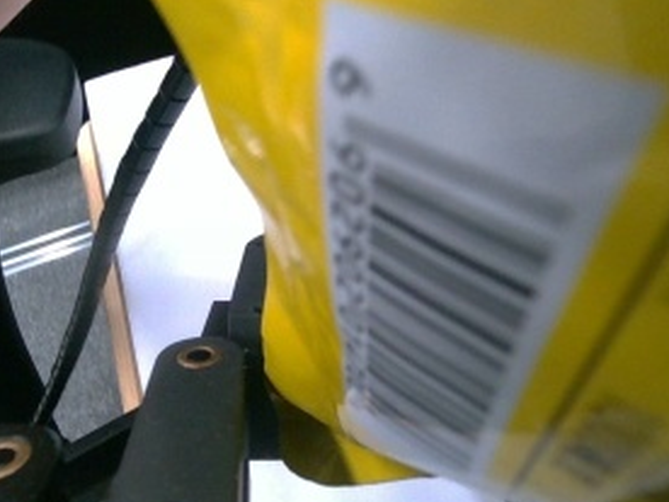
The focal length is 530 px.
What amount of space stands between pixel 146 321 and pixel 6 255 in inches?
46.99

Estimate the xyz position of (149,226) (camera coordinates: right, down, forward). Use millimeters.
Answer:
(-88, -11, 246)

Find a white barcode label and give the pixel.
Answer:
[452,248]

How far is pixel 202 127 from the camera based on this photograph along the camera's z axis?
0.289 meters

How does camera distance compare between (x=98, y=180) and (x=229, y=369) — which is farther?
(x=98, y=180)

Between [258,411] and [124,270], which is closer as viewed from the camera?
[258,411]

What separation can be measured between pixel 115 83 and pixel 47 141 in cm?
14.7

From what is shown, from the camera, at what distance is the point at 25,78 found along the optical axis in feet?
0.689

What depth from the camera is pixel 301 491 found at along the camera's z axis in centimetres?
16.6

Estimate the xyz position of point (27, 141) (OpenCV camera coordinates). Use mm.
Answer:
(-115, -41, 191)

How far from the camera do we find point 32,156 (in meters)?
0.195

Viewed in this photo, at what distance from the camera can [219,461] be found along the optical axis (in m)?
0.064

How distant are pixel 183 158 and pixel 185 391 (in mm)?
219

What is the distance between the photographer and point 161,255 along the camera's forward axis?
0.234 m

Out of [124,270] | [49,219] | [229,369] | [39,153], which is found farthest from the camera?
[49,219]

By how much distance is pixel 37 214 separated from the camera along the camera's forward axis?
1260 millimetres

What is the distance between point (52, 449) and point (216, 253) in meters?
0.167

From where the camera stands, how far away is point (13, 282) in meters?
1.138
